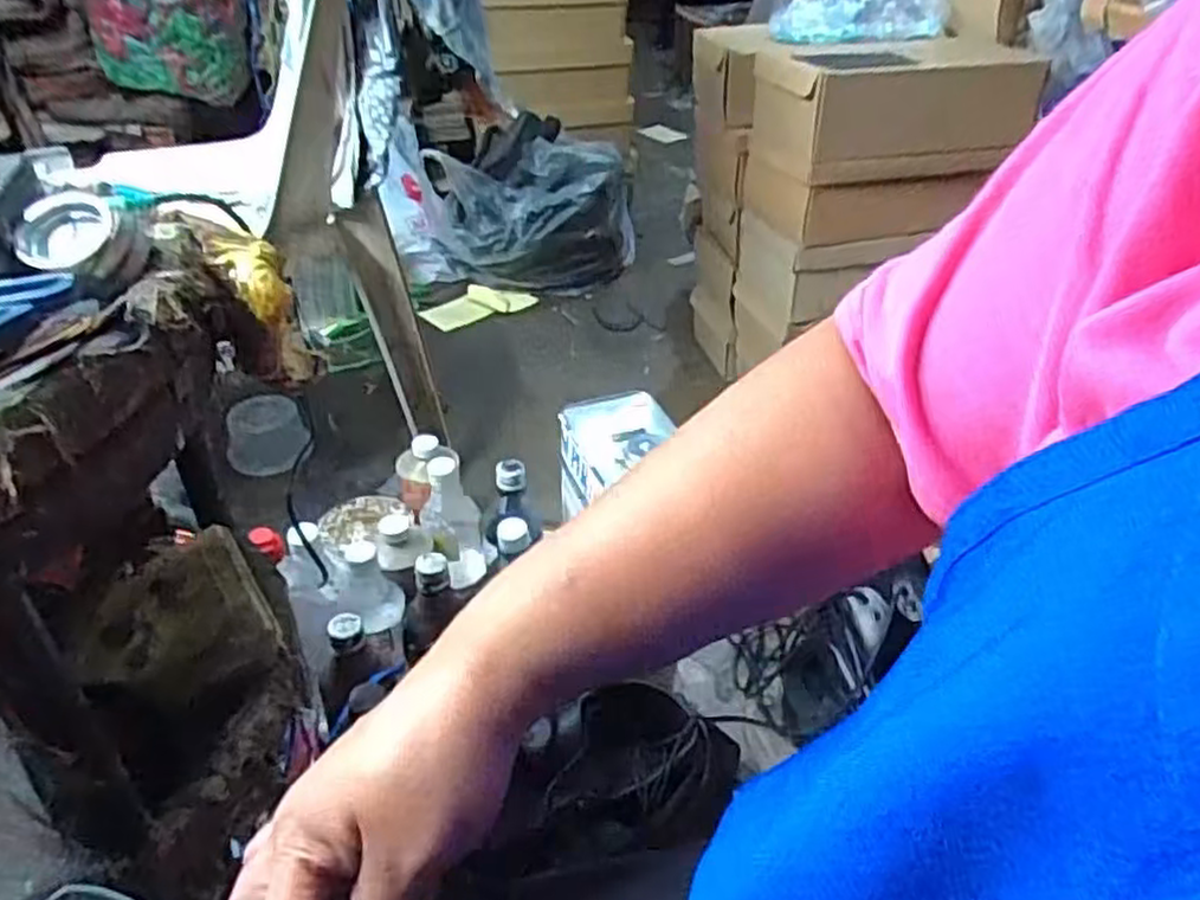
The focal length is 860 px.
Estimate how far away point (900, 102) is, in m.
1.056
